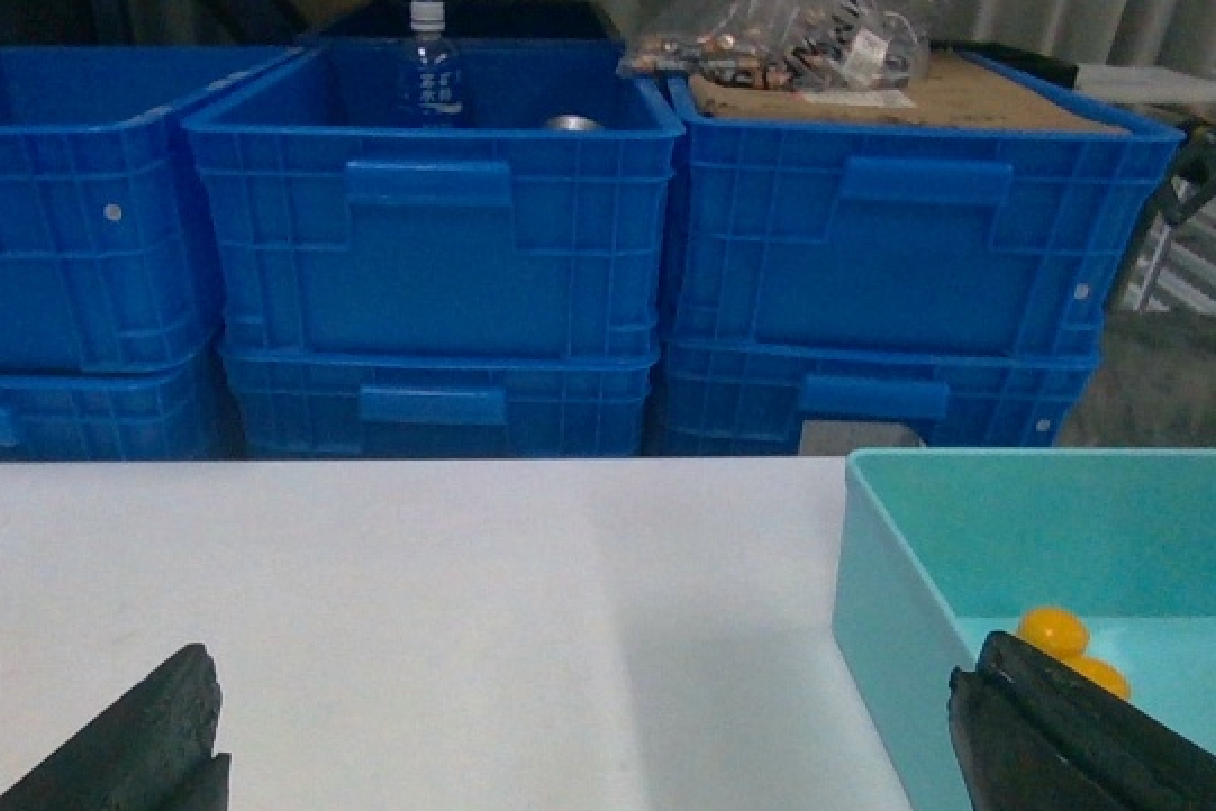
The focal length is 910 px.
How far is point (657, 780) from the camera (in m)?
0.391
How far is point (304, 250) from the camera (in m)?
0.604
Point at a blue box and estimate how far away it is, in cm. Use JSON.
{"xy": [913, 239], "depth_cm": 61.8}
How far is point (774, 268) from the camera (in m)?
0.639
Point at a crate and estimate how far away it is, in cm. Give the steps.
Pixel: (500, 237)
Endpoints: (212, 202), (664, 202)
Size in the image = 664 - 212 = 452 px
Physical size ~ 29.2 cm
Distance = focal length * physical size / size in the image = 910 * 29.2 / 452 = 58.8 cm
